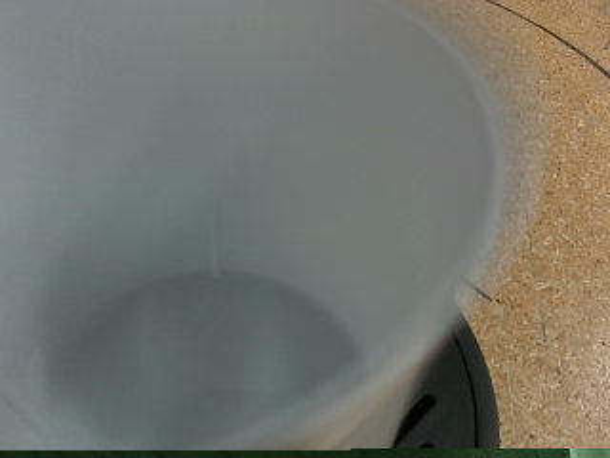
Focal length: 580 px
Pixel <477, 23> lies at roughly 27.6 centimeters from the camera.
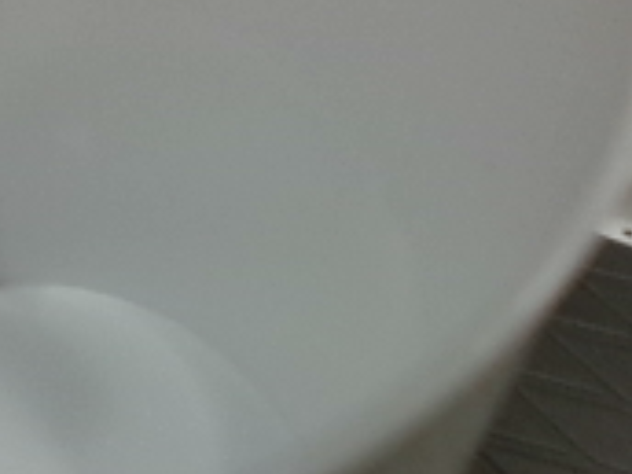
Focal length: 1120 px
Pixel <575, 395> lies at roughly 13.4 centimeters from the camera.
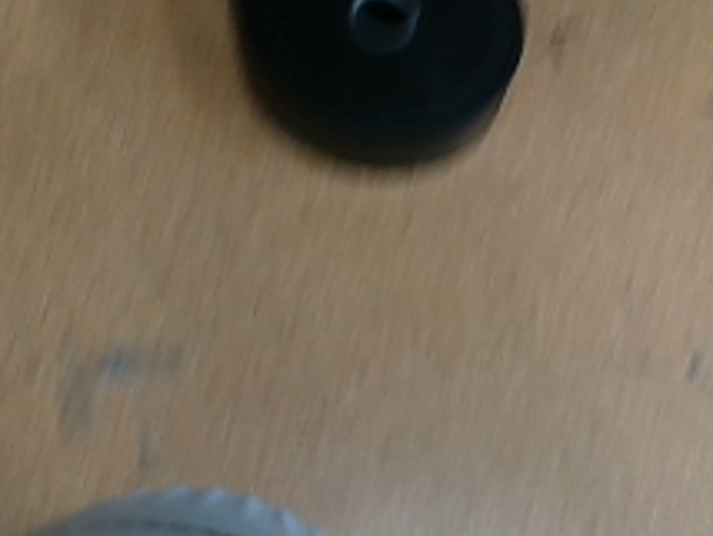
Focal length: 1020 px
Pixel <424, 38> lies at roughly 41.2 centimeters from the camera.
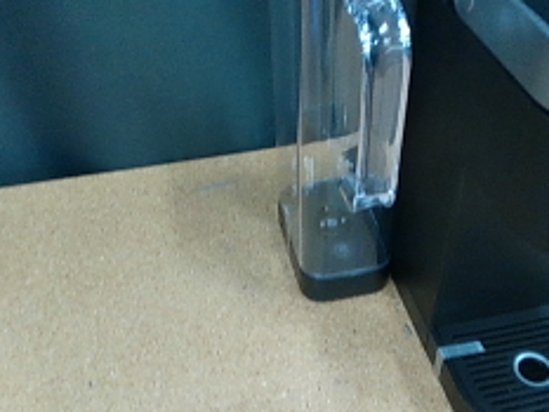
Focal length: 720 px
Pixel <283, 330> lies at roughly 57.4 centimeters from the camera.
